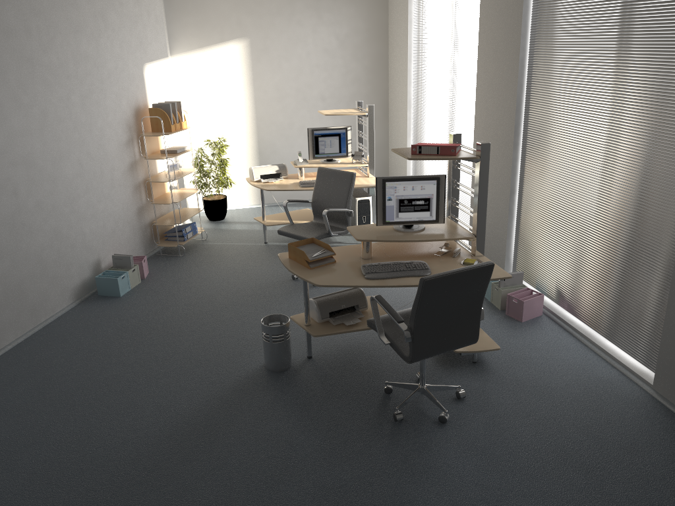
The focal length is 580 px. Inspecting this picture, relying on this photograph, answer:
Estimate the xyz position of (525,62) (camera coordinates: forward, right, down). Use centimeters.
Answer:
(504, 162, -164)

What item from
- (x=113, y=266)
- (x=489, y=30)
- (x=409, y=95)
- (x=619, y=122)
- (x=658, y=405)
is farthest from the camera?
(x=409, y=95)

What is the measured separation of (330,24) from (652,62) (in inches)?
204

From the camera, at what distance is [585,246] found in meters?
4.53

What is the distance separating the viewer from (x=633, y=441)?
3.43 metres

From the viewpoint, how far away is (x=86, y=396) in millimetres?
4052

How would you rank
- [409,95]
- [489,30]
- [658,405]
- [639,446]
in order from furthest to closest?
1. [409,95]
2. [489,30]
3. [658,405]
4. [639,446]

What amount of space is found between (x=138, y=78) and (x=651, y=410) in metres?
5.72

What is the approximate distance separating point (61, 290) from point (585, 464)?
4503 mm

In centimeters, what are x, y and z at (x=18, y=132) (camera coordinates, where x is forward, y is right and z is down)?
(475, -259, -98)

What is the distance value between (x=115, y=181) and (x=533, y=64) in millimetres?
4196

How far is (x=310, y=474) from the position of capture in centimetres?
326

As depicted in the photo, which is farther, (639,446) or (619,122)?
(619,122)

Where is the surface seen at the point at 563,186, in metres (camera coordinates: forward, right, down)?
(4.71, 1.82, -0.53)

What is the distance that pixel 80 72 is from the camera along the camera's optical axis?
5445mm

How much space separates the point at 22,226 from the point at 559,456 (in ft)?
14.4

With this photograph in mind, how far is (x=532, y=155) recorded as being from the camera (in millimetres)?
5113

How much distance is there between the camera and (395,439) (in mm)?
3520

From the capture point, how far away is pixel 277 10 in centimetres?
779

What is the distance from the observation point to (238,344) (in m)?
4.69

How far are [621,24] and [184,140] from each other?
578 centimetres

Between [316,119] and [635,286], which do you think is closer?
[635,286]

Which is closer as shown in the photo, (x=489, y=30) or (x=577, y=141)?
(x=577, y=141)
